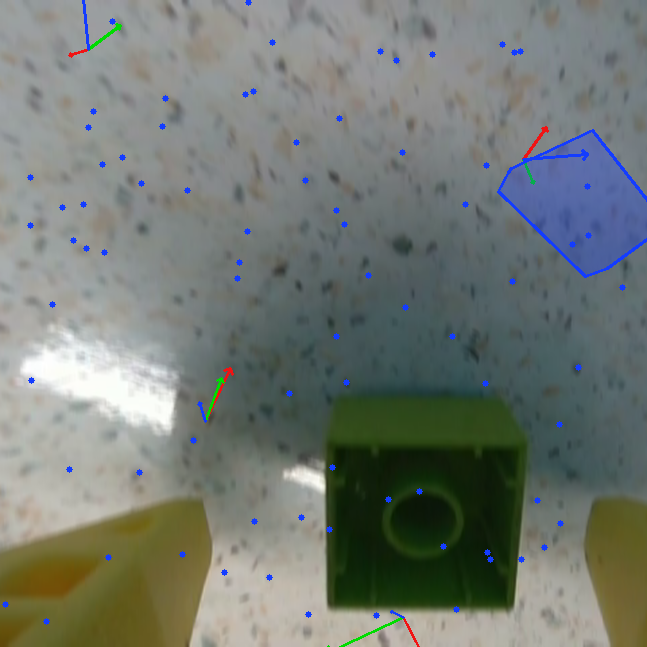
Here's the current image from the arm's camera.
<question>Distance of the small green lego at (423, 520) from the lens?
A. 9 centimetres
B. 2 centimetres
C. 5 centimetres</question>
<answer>A</answer>
